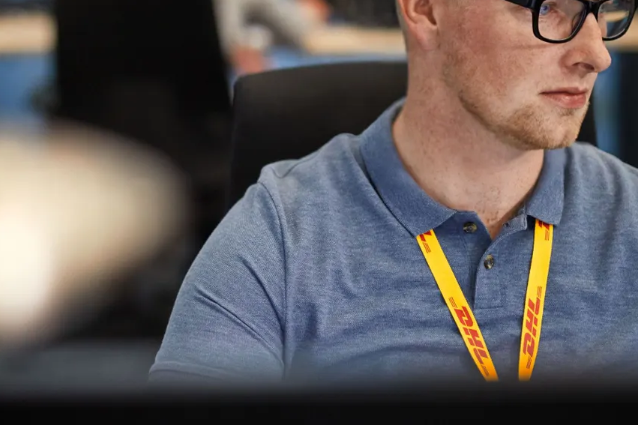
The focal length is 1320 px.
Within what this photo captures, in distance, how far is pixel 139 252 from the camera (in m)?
3.41

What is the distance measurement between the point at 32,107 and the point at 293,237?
234 centimetres

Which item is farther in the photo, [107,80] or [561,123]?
[107,80]

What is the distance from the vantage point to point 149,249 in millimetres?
3409

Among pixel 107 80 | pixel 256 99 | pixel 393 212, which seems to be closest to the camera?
pixel 393 212

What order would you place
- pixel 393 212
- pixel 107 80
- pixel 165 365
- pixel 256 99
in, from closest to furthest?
pixel 165 365 → pixel 393 212 → pixel 256 99 → pixel 107 80

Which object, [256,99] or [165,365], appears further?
[256,99]

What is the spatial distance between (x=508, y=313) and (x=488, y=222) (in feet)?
0.33

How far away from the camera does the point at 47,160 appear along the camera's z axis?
9.54 feet

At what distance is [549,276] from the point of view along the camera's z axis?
4.23 feet

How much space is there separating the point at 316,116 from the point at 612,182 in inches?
14.2

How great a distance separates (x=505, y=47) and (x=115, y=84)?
1652mm

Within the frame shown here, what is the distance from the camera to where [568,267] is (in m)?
1.29

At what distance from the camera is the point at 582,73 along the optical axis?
127 centimetres

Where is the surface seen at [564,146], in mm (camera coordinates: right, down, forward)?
(233, -63, 1272)

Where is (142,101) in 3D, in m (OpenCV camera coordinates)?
(-0.38, -0.24, 2.83)

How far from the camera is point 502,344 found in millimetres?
1265

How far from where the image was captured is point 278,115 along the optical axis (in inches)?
60.8

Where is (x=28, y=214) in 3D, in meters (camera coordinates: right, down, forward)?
(-0.55, 0.00, 2.47)

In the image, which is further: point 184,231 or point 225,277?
point 184,231

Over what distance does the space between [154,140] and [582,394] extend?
248cm

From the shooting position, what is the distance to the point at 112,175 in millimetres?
2993

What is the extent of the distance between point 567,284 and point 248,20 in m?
2.25
